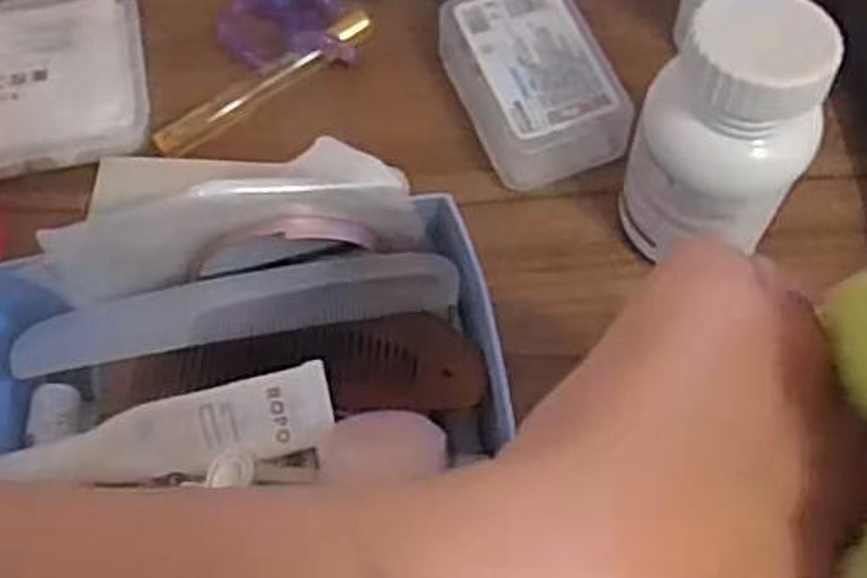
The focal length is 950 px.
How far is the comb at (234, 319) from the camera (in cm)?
35.2
